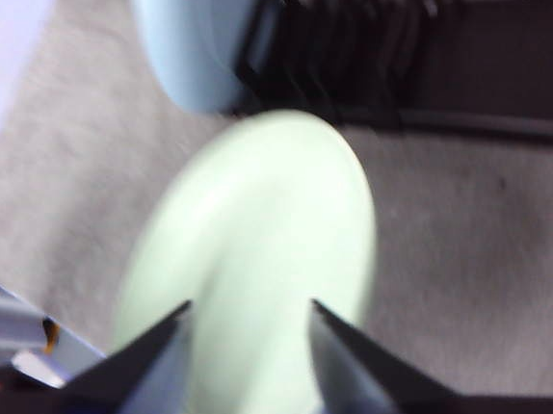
Q: Measure the sideways offset of the rack at (389, 55) from the jaws. (Unit: cm)
A: right by 9cm
Q: Tool tip moves 40cm along its heading. Still short of the rack at (389, 55) afterwards? (Y/N)
A: N
Q: In the end effector frame, what up/down move lines me up with the rack at (389, 55)? (Unit: cm)
A: up by 7cm
